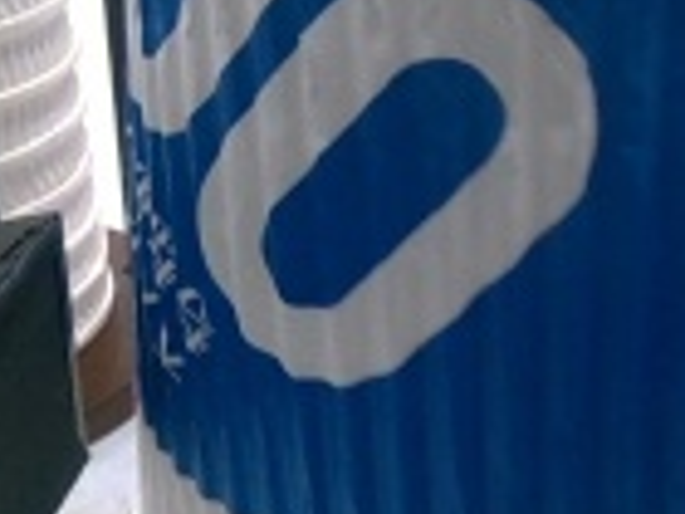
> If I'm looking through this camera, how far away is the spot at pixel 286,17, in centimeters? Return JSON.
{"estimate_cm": 7.3}
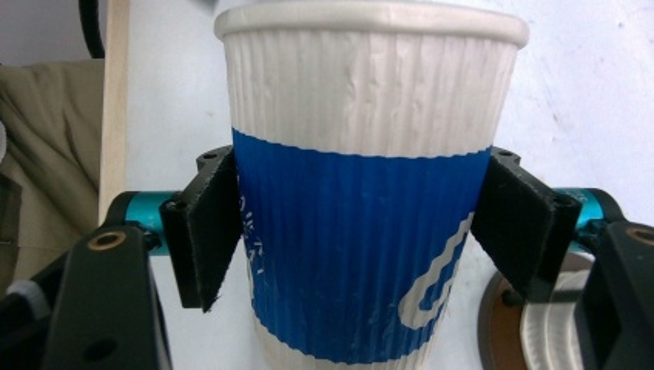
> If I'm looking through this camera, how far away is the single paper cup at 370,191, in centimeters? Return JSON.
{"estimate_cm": 6.2}
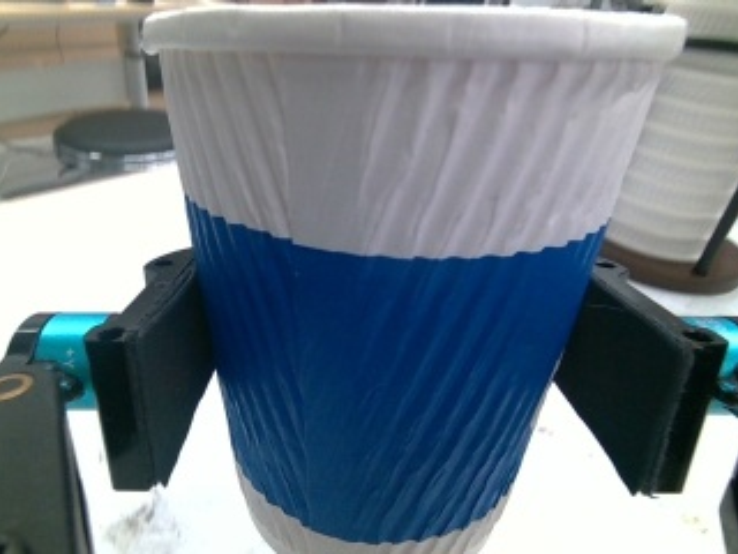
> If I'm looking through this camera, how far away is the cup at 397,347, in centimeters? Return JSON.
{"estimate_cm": 6.3}
